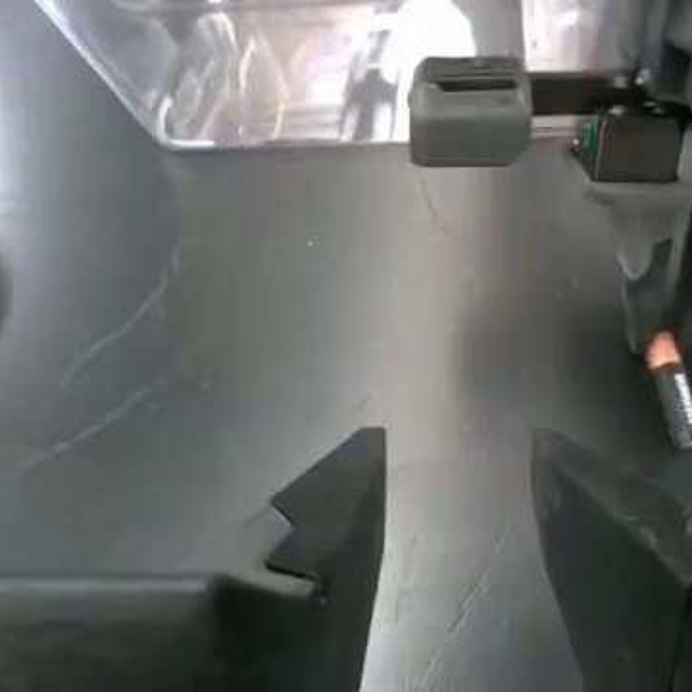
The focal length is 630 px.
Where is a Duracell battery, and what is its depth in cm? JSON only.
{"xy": [664, 362], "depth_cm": 22.6}
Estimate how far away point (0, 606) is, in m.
0.034
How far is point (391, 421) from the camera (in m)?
0.250
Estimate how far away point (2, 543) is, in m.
0.250
